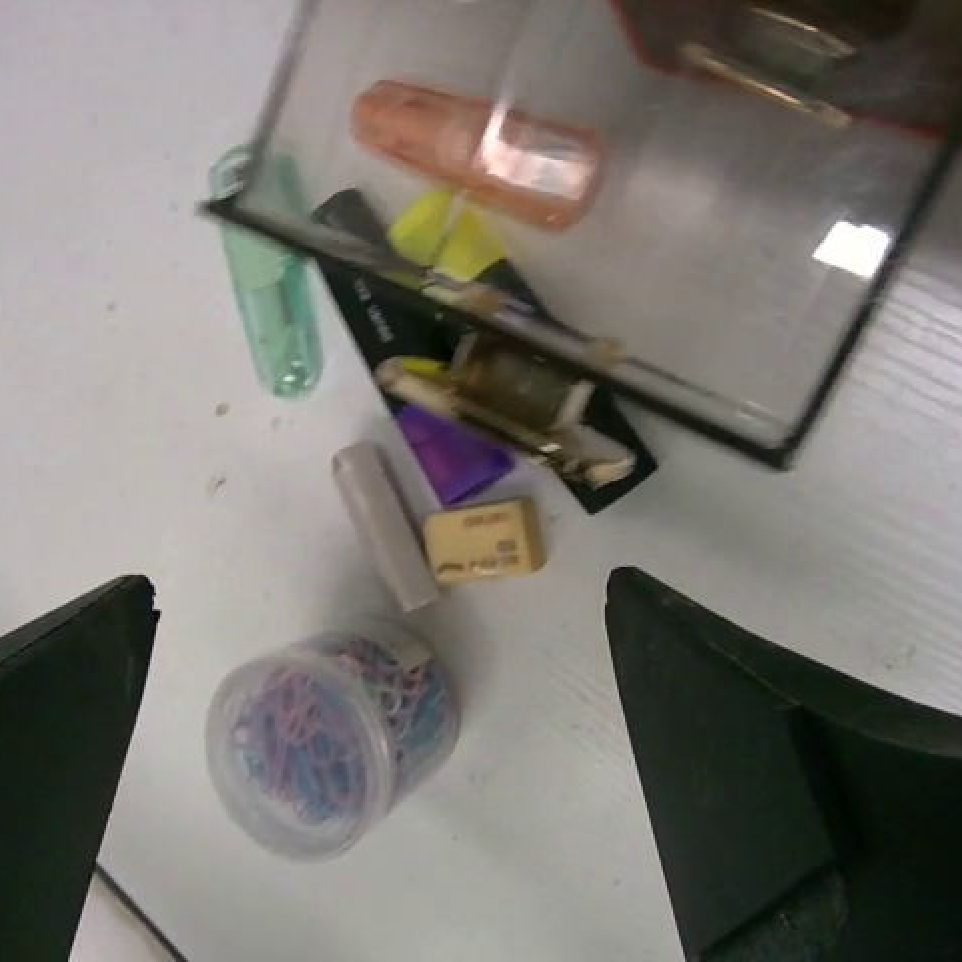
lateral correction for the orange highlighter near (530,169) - right
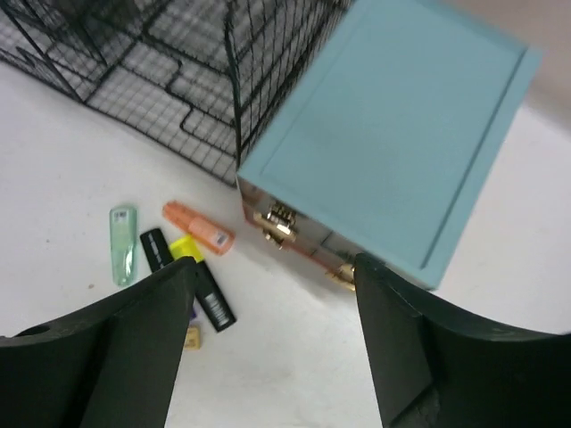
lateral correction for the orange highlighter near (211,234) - left
